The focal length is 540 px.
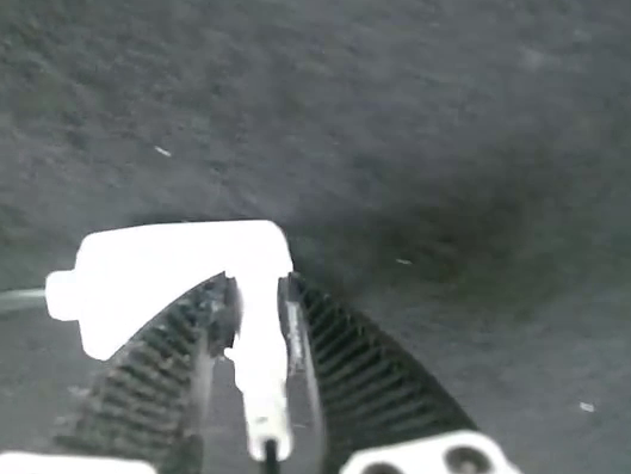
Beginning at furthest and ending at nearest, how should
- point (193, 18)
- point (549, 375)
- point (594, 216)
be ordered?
point (549, 375) > point (594, 216) > point (193, 18)

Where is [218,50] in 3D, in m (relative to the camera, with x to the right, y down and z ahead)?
(-0.019, -0.037, 0.105)

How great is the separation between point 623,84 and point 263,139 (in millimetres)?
71

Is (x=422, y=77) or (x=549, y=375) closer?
(x=422, y=77)

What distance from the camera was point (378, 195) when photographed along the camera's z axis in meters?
0.122

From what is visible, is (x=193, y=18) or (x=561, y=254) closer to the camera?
(x=193, y=18)

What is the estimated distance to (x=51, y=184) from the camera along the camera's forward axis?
0.125 metres

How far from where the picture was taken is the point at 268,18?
101 mm

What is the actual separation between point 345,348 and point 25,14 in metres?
0.090

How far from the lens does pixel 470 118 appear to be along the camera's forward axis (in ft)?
0.363

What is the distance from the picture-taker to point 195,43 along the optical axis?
10.4 centimetres

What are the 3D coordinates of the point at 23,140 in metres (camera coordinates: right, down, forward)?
(-0.065, -0.022, 0.119)

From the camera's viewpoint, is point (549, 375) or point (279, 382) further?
point (549, 375)

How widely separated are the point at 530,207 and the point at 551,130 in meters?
0.018

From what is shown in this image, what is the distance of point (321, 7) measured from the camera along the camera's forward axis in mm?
99

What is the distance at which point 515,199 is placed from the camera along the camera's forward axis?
0.121m

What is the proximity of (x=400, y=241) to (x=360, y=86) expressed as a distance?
4.0 centimetres

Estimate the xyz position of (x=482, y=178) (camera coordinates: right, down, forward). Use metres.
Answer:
(0.036, -0.013, 0.119)

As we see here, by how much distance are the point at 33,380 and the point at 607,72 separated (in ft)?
0.568

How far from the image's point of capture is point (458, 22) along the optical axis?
100 mm

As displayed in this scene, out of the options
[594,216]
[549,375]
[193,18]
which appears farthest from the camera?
[549,375]

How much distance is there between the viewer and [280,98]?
0.110m

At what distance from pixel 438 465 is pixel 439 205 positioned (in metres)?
0.060
